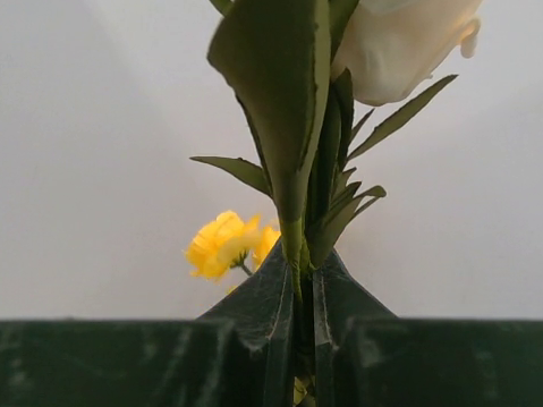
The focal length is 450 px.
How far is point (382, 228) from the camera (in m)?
0.399
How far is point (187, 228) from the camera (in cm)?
44.9
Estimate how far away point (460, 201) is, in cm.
38.1
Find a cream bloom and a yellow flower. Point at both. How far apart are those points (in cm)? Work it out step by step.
Cream bloom: pixel (415, 14), depth ≈ 9.9 cm
Yellow flower: pixel (223, 243), depth ≈ 31.6 cm
Gap in the image plane ≈ 11.4 cm
Depth gap = 31.6 - 9.9 = 21.7 cm
Distance = √(gap in the image plane² + depth gap²) = √(11.4² + 21.7²) = 24.5 cm
